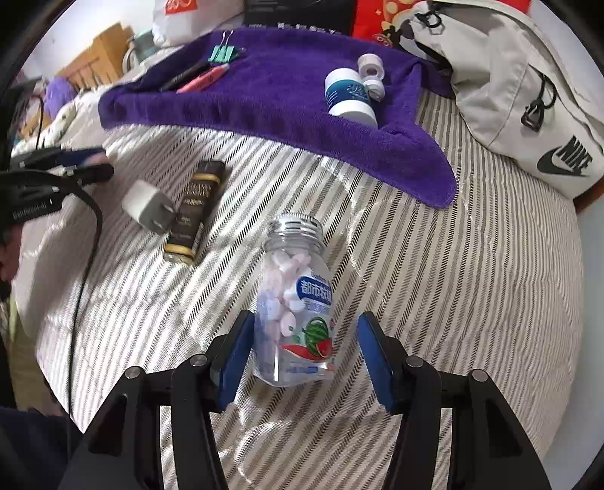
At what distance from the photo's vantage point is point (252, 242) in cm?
13.9

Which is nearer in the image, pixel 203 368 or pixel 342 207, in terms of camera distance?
pixel 203 368

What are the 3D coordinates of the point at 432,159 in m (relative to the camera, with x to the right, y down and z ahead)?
(0.083, -0.064, 0.128)

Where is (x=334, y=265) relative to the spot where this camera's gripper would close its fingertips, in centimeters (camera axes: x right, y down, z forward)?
(1.5, -3.1, 0.7)

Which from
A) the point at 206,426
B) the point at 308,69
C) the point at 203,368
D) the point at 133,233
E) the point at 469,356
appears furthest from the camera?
the point at 308,69

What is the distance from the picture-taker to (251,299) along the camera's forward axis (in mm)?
127

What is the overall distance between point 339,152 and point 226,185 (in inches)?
3.27

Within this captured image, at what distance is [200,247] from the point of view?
0.450ft

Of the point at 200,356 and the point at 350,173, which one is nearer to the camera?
the point at 200,356

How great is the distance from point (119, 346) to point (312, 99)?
0.853 feet

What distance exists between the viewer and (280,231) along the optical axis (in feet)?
0.38

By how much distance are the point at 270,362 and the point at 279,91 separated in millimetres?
230

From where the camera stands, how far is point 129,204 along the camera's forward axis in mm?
121

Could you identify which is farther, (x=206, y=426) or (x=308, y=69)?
(x=308, y=69)

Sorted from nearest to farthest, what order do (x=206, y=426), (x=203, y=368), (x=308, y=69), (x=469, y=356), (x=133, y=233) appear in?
(x=206, y=426) < (x=203, y=368) < (x=469, y=356) < (x=133, y=233) < (x=308, y=69)

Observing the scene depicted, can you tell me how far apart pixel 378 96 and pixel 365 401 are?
24.4cm

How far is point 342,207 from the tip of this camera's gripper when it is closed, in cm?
7.5

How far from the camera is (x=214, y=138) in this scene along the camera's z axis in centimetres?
17.0

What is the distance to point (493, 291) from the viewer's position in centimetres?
13.2

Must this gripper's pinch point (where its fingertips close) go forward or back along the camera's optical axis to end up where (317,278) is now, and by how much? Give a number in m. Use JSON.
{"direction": "back", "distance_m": 0.022}

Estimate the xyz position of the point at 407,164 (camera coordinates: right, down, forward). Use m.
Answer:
(0.066, -0.060, 0.133)

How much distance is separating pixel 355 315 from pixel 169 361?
116 millimetres

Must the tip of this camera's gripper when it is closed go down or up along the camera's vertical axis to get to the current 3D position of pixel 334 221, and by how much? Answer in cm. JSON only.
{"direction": "up", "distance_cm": 5.9}

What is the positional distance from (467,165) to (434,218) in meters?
0.09

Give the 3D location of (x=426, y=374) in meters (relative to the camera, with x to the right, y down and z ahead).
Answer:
(0.041, 0.041, 0.064)

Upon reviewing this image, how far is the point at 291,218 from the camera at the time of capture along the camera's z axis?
0.388ft

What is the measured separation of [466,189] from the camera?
0.16m
